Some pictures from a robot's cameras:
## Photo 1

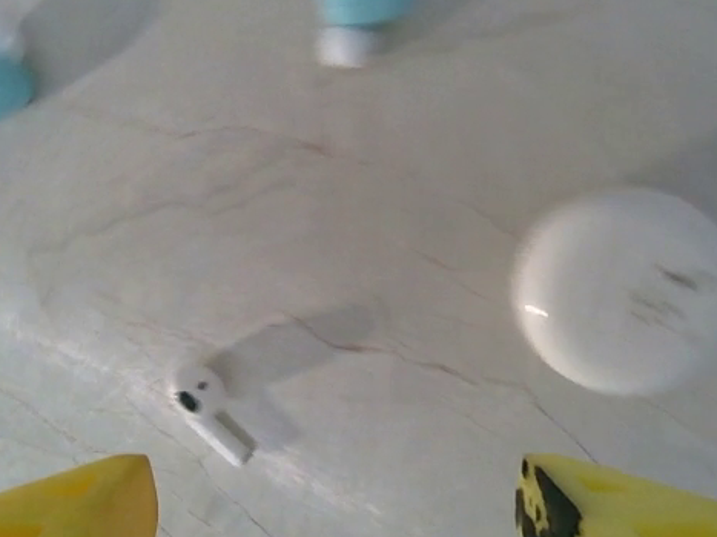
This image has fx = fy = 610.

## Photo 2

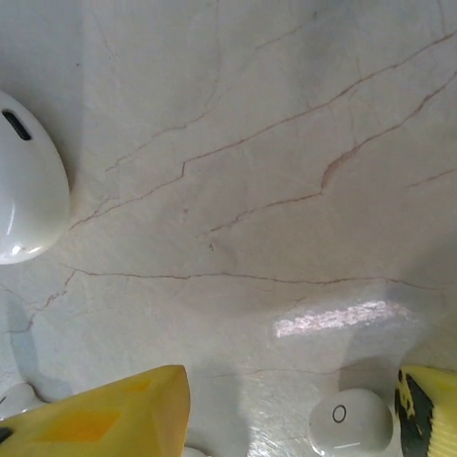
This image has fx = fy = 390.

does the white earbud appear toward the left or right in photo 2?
right

